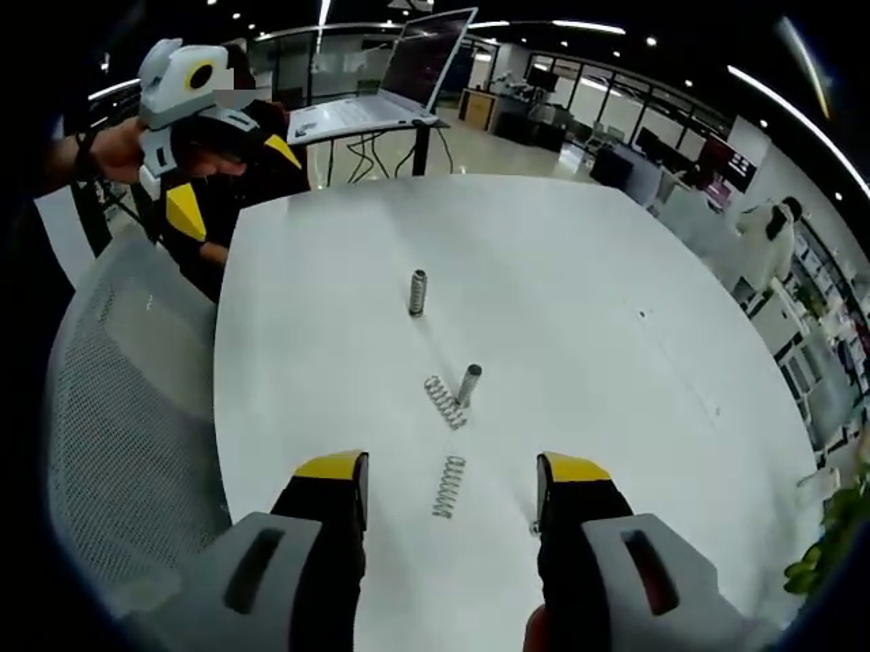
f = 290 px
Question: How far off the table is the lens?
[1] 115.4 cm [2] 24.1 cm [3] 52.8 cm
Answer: [2]

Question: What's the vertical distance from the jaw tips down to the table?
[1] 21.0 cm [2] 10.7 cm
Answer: [2]

